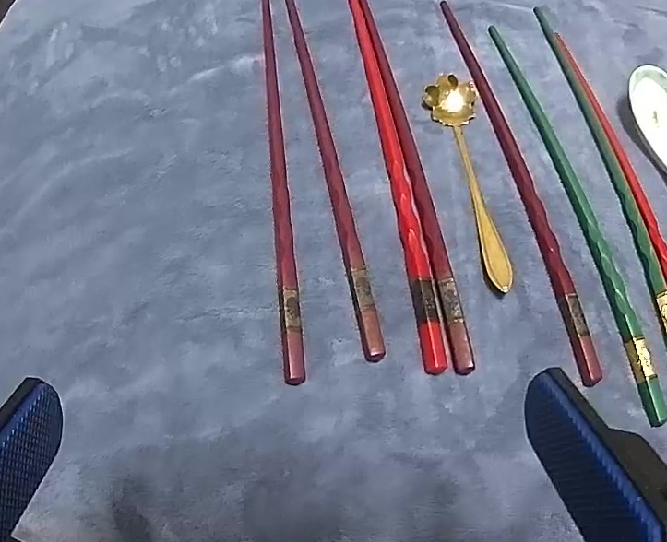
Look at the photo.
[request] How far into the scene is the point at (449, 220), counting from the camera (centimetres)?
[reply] 25.4
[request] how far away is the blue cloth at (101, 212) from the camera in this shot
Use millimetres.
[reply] 254
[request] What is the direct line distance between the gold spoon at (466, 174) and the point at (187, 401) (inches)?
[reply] 6.4
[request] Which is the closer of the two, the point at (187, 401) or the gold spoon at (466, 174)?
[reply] point at (187, 401)
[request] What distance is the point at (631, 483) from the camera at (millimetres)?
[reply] 75
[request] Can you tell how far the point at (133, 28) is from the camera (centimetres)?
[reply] 31.4
